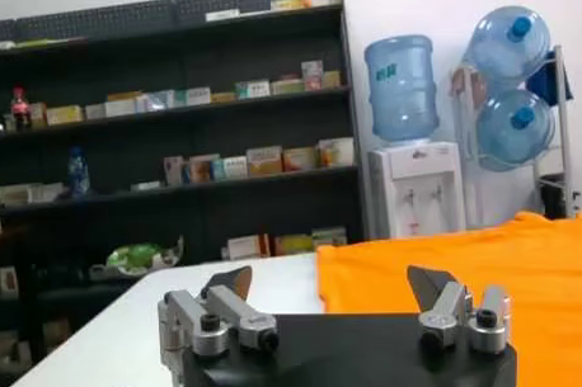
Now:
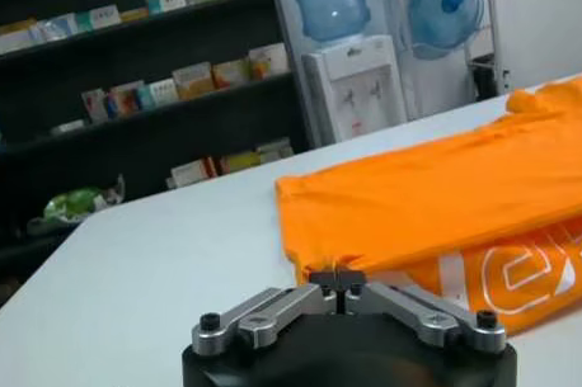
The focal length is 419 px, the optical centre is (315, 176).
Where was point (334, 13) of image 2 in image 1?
[404, 117]
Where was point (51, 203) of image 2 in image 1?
[115, 253]
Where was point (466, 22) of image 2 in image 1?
[536, 140]
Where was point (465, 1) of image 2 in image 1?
[536, 120]
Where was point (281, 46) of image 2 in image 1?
[350, 140]
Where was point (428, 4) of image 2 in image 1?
[498, 119]
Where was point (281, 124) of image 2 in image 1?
[340, 214]
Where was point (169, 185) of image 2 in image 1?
[223, 256]
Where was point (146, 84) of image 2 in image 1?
[221, 158]
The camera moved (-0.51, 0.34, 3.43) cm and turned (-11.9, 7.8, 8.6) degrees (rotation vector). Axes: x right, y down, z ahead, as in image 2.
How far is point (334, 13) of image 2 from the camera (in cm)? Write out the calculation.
In image 1: (404, 117)
Lens distortion: small
Corrected for the turn = (404, 117) rotated by (11.9, -7.8, -8.6) degrees = (332, 17)
Parallax in y = 17 - 13 = 4 px, too small to triangulate
Estimated depth ≈ 152.9 cm
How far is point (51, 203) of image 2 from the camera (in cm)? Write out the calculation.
In image 1: (115, 253)
Lens distortion: small
Corrected for the turn = (115, 253) rotated by (11.9, -7.8, -8.6) degrees = (54, 203)
Parallax in x = 54 - 51 = 3 px, too small to triangulate
Estimated depth ≈ 161.1 cm
